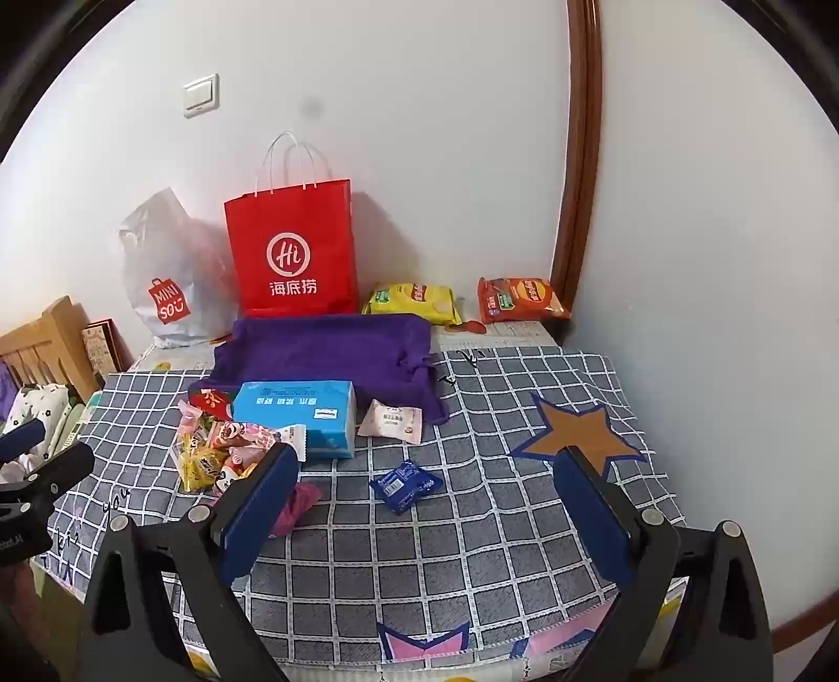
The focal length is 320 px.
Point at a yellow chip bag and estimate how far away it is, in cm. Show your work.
Location: (429, 301)
Edges: (371, 295), (455, 307)
Apparent size = sqrt((455 - 371)^2 + (307 - 295)^2) = 85 px
Physical size ≈ 16.7 cm
Distance = focal length * physical size / apparent size = 320 * 16.7 / 85 = 62.9 cm
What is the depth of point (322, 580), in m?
0.240
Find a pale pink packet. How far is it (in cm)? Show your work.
Location: (391, 422)
Edges: (364, 417), (421, 426)
Apparent size = sqrt((421 - 364)^2 + (426 - 417)^2) = 58 px
Physical size ≈ 7.5 cm
Distance = focal length * physical size / apparent size = 320 * 7.5 / 58 = 41.4 cm
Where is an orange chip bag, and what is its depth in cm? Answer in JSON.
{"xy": [511, 299], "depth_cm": 65.7}
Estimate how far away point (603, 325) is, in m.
0.601
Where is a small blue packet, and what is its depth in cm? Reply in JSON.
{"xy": [400, 486], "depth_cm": 32.5}
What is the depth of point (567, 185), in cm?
59.6
